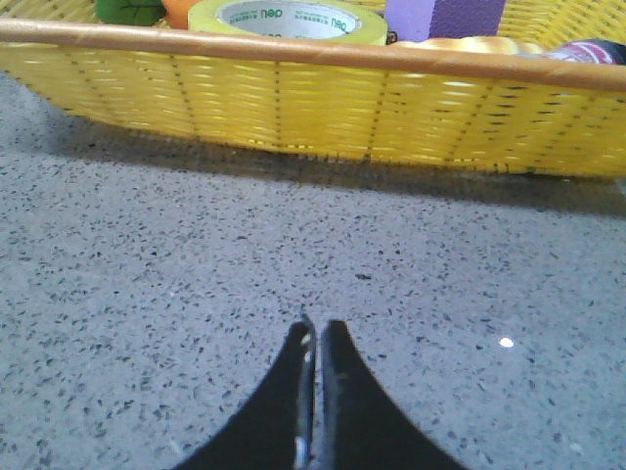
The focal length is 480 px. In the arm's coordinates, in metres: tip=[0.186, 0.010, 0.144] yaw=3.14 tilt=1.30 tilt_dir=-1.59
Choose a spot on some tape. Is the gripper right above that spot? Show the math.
Tape: pixel (290, 20)
Where the gripper would land: (314, 442)
Gap right in the image ~ -0.013 m
Gap up in the image ~ 0.252 m
Image right, in the arm's axes = (cos(yaw), sin(yaw)) = (cos(3.14), sin(3.14)) = (-1.000, 0.002)
Image up, in the arm's axes = (-sin(yaw), cos(yaw)) = (-0.002, -1.000)
Move = gap right * image right + gap up * image up = -0.013 * (-1.000, 0.002) + 0.252 * (-0.002, -1.000) = (0.012, -0.252) m
New position = tip + move = (0.186, 0.010) + (0.012, -0.252) = (0.198, -0.242) m
Length of the move = sqrt(0.012**2 + (-0.252)**2) = 0.252 m
Lined up (within 0.02 m)? 0.252 >= 0.02, so no
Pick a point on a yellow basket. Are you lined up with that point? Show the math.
Yellow basket: pixel (323, 109)
Where the gripper would land: (314, 442)
Gap right in the image ~ 0.005 m
Gap up in the image ~ 0.130 m
Image right, in the arm's axes = (cos(yaw), sin(yaw)) = (cos(3.14), sin(3.14)) = (-1.000, 0.002)
Image up, in the arm's axes = (-sin(yaw), cos(yaw)) = (-0.002, -1.000)
Move = gap right * image right + gap up * image up = 0.005 * (-1.000, 0.002) + 0.130 * (-0.002, -1.000) = (-0.005, -0.130) m
New position = tip + move = (0.186, 0.010) + (-0.005, -0.130) = (0.181, -0.120) m
Length of the move = sqrt((-0.005)**2 + (-0.130)**2) = 0.130 m
Lined up (within 0.02 m)? 0.130 >= 0.02, so no
